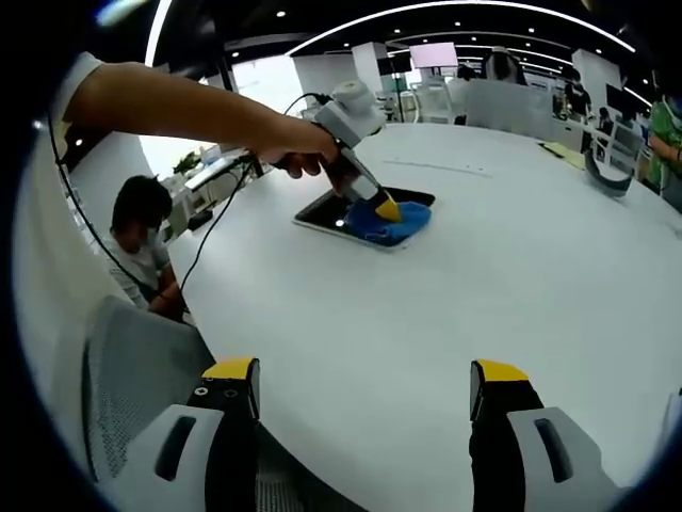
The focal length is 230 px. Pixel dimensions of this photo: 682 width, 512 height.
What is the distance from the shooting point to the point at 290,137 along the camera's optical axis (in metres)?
0.21

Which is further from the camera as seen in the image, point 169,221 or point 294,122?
point 169,221

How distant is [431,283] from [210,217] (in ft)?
2.16

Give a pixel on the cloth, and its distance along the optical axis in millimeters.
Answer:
(388, 226), 298 millimeters

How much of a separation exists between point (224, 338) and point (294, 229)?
0.744ft

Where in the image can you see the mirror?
(325, 214)

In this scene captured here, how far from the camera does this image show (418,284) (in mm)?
245

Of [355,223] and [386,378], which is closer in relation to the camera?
[386,378]

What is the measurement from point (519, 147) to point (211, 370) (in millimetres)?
899

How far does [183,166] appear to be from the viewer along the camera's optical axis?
2184 millimetres

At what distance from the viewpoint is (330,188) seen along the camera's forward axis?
0.50 meters

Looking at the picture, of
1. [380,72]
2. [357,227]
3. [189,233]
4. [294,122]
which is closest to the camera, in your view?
[294,122]

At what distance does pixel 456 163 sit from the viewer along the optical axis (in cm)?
47.9

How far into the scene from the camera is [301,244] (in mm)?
355

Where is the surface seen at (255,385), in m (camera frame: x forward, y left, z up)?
(0.087, 0.046, -0.059)

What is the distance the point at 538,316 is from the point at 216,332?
1.277 feet

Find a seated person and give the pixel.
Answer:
(144,229)

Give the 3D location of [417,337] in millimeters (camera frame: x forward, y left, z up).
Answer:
(198, -61, -73)

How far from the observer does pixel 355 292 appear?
0.26m

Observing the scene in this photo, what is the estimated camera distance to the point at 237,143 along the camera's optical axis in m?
0.20

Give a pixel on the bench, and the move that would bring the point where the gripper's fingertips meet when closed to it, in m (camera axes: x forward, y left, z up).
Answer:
[448,320], offset (0.075, -0.083, -0.004)
